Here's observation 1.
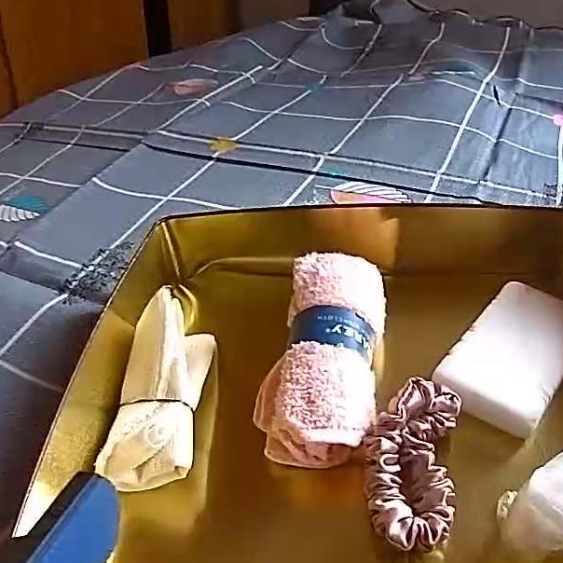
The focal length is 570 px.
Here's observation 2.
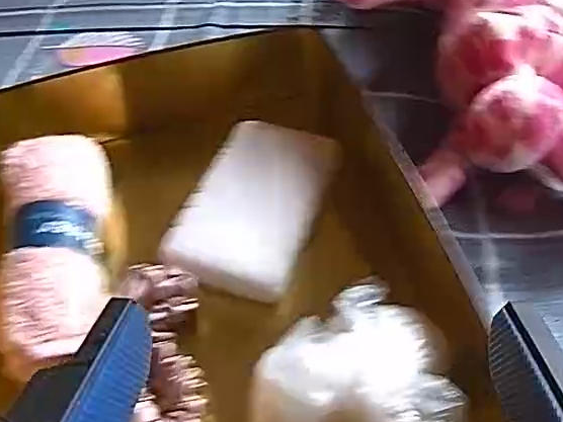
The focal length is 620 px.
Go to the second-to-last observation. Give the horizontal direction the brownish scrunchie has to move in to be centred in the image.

Left

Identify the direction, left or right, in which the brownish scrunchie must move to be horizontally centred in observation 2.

Right

